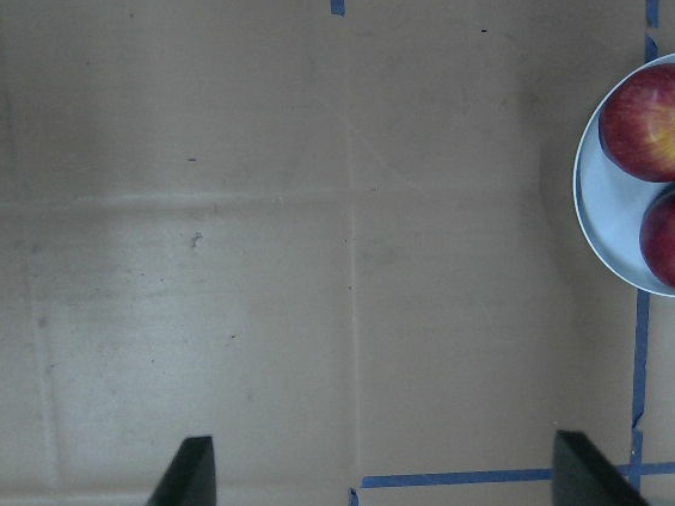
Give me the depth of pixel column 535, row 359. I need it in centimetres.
Approximately 45.1 centimetres
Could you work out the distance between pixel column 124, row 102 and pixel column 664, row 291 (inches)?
Approximately 17.1 inches
